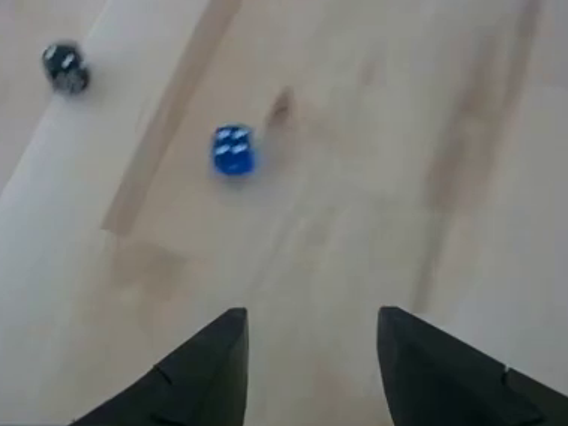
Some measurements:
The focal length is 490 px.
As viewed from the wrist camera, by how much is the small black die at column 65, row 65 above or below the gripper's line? 55mm up.
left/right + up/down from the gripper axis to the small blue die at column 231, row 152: 24mm left; 26mm up.
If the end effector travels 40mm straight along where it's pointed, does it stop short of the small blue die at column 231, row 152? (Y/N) Y.
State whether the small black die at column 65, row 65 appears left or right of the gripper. Left.
